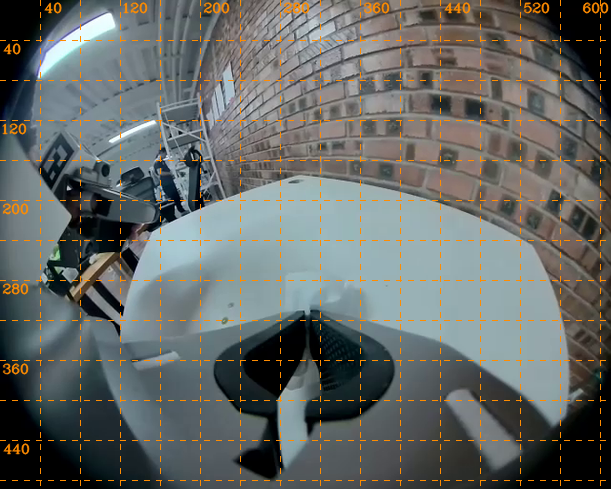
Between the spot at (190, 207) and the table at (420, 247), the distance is 163 centimeters.
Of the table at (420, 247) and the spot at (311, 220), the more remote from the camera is the spot at (311, 220).
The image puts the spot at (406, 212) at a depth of 24 centimeters.
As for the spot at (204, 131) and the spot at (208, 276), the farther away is the spot at (204, 131).
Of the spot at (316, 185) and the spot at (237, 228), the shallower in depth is the spot at (237, 228).
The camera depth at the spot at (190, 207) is 113 centimeters.
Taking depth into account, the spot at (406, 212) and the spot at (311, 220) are 18 centimeters apart.
